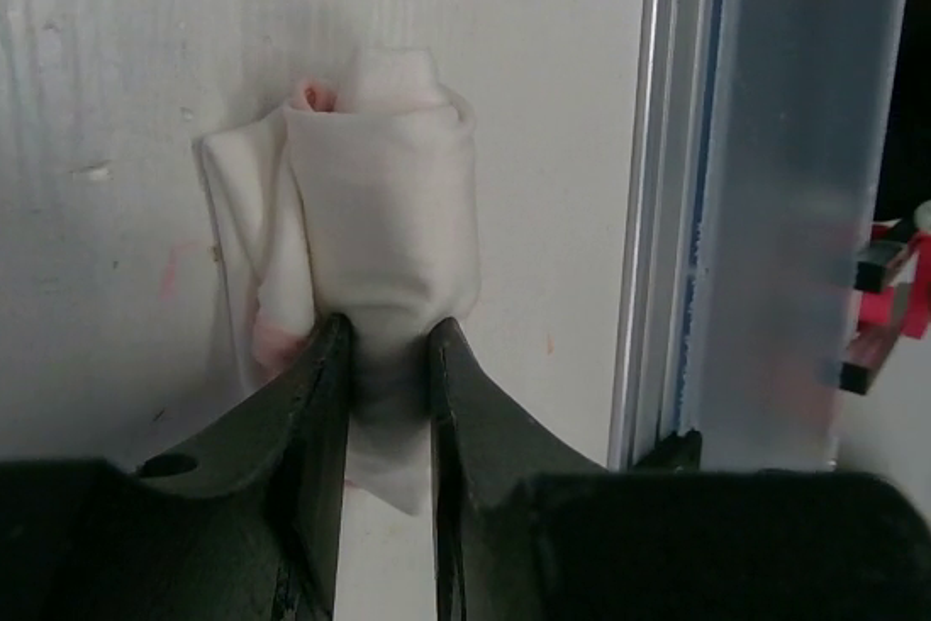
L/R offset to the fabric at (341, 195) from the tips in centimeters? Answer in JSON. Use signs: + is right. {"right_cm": -0.9}
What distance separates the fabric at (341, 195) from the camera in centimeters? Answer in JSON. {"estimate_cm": 12.6}
